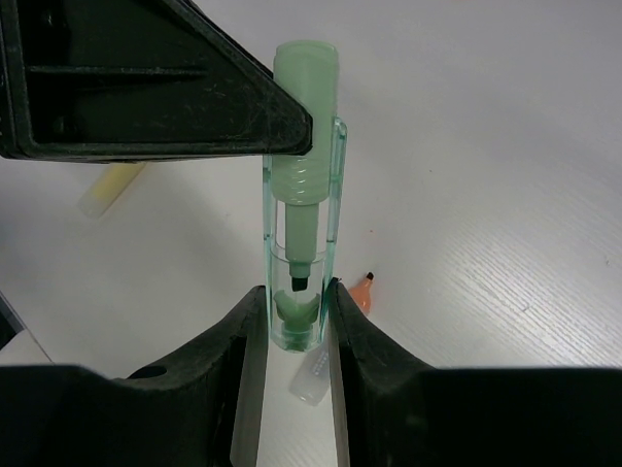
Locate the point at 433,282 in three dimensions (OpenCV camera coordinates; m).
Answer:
(0.089, 0.036, 0.297)

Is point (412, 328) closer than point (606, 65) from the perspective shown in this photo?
Yes

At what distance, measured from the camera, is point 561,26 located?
13.13 inches

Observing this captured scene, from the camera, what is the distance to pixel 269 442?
28.7 cm

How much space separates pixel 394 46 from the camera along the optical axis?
1.168 ft

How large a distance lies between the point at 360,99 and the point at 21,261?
33.1 centimetres

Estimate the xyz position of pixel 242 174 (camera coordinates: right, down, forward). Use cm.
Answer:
(-5.8, -4.9, 34.6)

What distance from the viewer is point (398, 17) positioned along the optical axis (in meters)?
0.36

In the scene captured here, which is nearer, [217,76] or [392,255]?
[217,76]

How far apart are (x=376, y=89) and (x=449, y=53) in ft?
0.23

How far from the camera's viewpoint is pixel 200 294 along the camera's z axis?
0.32 metres

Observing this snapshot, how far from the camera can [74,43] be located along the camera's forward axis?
121mm

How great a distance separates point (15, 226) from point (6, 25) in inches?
12.53

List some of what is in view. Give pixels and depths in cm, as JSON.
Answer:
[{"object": "green marker", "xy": [304, 197], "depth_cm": 13.2}]

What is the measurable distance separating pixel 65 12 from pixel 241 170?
22.8cm

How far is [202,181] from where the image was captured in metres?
0.35

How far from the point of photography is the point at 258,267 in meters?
0.32

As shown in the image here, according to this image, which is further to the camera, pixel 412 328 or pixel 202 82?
pixel 412 328
